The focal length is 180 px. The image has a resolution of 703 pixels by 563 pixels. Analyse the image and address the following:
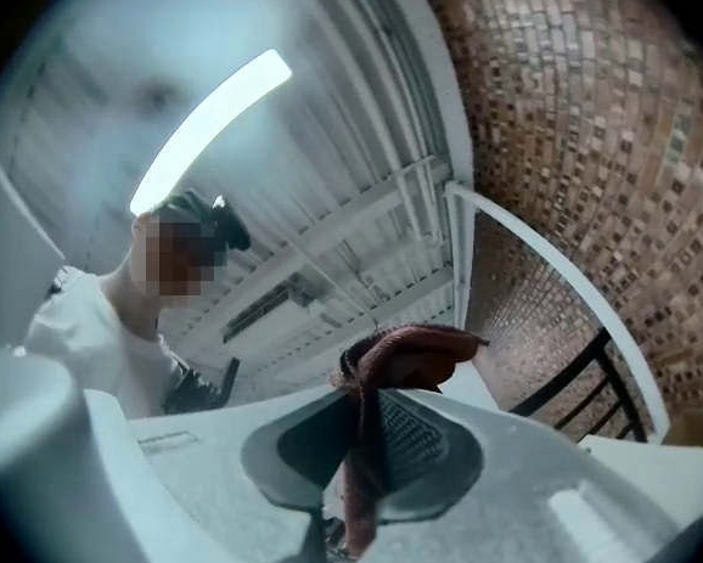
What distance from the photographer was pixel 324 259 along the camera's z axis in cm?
214.3

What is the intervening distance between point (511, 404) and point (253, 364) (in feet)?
18.240

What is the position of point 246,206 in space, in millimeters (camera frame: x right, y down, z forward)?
(-935, -668, 1475)

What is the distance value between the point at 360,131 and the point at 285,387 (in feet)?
18.278

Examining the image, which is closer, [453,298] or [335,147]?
[335,147]

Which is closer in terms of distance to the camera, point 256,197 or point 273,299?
point 256,197

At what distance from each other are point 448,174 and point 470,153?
39.2cm

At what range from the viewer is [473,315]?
9.397 ft

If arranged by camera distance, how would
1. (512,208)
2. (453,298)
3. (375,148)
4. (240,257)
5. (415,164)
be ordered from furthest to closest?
(453,298) > (240,257) > (375,148) > (415,164) > (512,208)

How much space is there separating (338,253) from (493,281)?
1814 millimetres

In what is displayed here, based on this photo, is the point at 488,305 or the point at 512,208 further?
the point at 488,305

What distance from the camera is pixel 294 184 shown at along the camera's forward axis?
1483 mm

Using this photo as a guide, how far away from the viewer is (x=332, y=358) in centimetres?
413.8

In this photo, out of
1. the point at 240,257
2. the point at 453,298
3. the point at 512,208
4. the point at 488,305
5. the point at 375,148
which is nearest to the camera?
the point at 512,208

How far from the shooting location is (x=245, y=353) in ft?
7.908

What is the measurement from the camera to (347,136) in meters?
1.315

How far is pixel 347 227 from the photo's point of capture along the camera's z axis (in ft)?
5.322

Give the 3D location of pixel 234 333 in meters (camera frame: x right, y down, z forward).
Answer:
(-1.593, 0.685, 2.229)

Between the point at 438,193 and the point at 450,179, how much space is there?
21.2 cm

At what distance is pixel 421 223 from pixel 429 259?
3.095 feet

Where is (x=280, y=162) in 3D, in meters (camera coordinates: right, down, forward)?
(-0.588, -0.965, 1.322)

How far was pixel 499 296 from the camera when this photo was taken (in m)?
1.740

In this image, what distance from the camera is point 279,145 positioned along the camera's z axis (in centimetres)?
122.7
